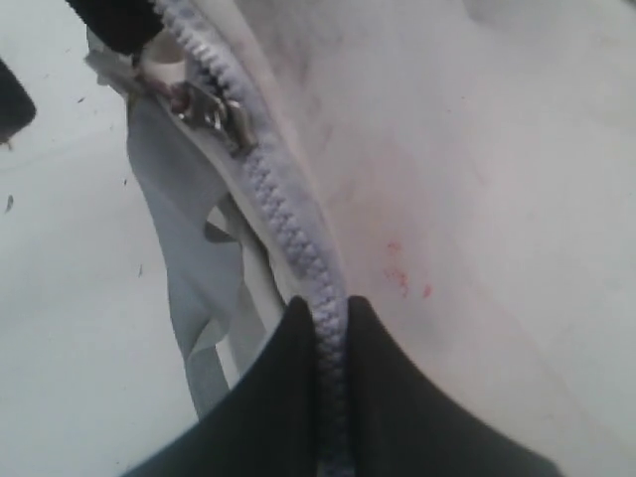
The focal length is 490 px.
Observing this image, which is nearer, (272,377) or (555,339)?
(272,377)

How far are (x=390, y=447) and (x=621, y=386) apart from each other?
25.2 cm

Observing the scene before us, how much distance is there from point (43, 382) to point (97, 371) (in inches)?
1.36

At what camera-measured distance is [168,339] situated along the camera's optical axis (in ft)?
0.976

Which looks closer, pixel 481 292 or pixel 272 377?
pixel 272 377

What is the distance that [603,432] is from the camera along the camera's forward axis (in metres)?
0.253

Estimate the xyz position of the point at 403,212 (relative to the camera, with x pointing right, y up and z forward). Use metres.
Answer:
(0.052, 0.002, 0.290)

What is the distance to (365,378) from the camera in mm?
82

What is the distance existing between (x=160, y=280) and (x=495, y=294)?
0.200 m

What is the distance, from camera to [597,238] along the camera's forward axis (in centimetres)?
27.5

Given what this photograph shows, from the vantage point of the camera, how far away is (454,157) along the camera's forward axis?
297 mm

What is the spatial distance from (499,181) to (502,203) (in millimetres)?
13

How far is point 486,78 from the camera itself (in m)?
0.305

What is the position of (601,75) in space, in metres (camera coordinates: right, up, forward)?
(0.170, 0.084, 0.296)

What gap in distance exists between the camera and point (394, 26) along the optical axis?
314mm

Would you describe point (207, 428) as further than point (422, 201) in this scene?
No

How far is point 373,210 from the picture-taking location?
0.955 feet

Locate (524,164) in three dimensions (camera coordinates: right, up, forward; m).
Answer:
(0.123, 0.030, 0.292)

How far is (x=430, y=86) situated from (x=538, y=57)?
0.067 metres

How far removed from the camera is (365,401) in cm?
7.6

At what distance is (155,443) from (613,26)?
368 mm
